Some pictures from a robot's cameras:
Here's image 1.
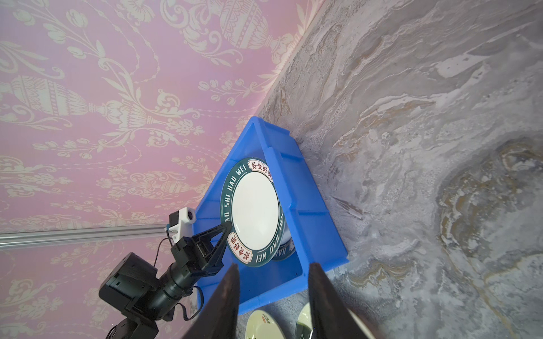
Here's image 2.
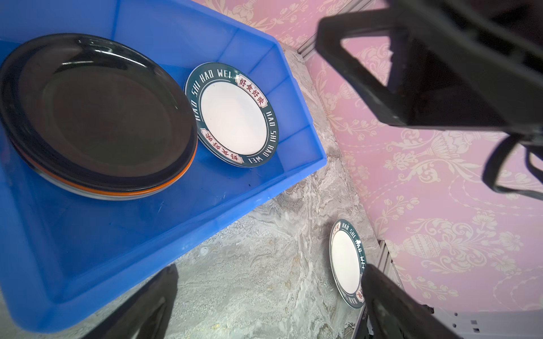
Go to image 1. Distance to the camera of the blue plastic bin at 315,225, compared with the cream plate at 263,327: closer.
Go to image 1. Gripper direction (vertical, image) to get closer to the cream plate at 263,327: down.
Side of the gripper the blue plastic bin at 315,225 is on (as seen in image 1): right
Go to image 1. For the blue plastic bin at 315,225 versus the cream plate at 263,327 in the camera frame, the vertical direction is up.
